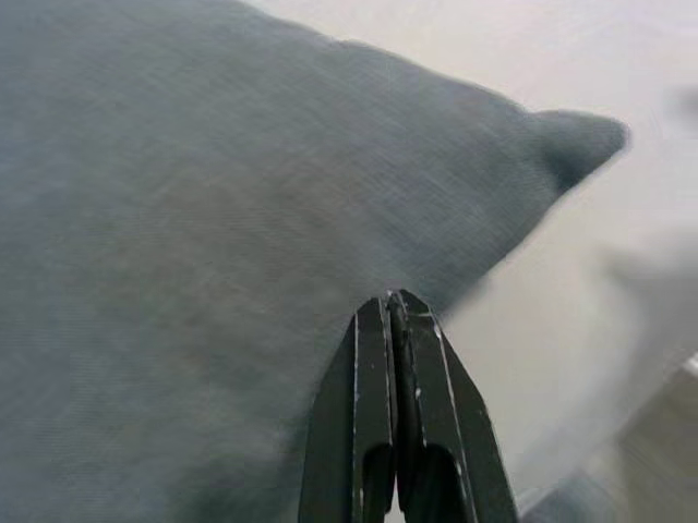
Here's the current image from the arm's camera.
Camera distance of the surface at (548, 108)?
195 millimetres
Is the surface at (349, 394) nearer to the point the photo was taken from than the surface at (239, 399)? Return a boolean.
True
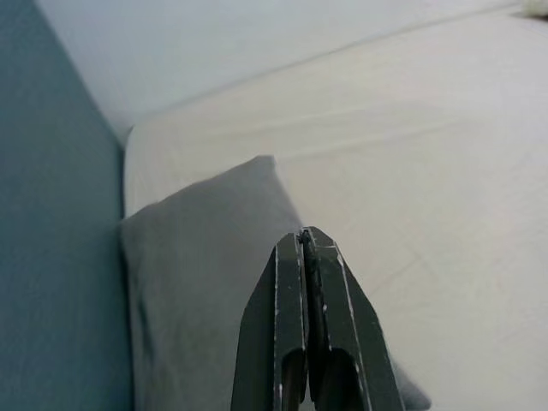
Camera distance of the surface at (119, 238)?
529 millimetres
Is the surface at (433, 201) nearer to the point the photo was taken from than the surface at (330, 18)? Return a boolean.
True
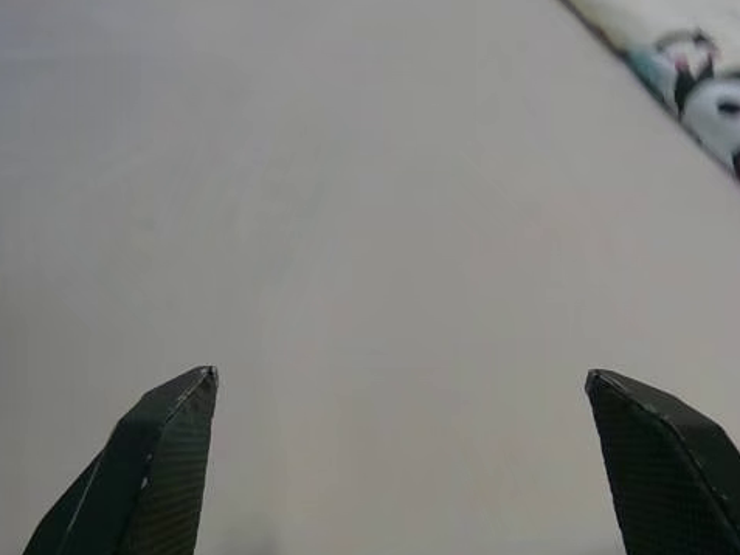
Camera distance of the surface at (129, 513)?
69 millimetres
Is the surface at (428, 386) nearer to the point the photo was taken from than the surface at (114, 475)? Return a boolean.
False
